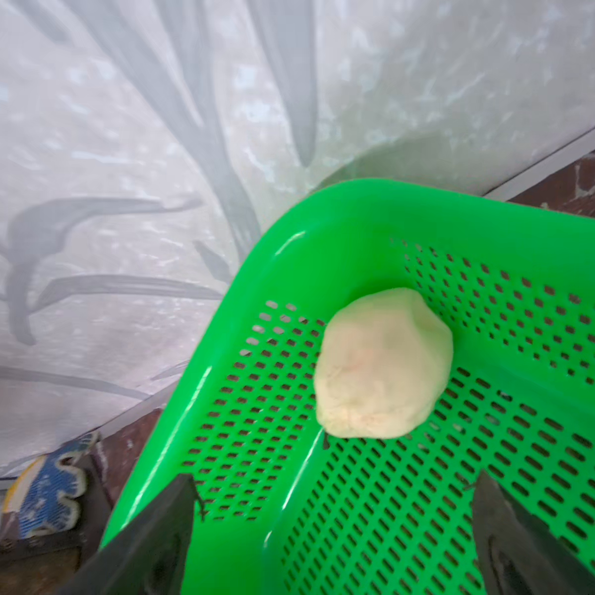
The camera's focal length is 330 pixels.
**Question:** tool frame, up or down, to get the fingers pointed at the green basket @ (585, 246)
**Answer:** up

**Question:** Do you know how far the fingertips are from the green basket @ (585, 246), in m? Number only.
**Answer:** 0.099

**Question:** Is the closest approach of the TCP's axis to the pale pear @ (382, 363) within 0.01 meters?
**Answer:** No.

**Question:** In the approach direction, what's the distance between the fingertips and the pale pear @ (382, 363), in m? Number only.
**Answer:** 0.066

